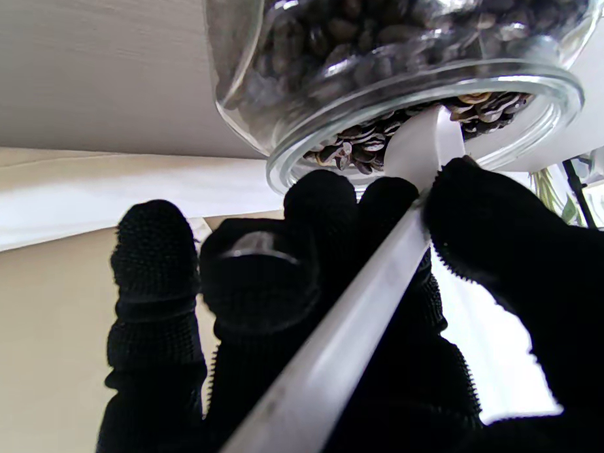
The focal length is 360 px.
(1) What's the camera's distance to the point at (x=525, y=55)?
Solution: It's about 0.088 meters away.
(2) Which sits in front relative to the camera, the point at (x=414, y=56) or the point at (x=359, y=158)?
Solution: The point at (x=414, y=56), I think.
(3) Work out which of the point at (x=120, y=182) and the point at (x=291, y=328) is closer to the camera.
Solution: The point at (x=291, y=328) sits closer.
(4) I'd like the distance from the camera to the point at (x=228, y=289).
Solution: About 0.068 meters.
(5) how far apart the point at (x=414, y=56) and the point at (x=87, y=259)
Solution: Approximately 0.323 meters.
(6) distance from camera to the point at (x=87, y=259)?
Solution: 0.318 meters, roughly.
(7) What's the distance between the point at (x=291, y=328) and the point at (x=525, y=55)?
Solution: My estimate is 0.088 meters.
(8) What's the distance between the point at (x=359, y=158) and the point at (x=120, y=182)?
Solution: approx 0.284 meters
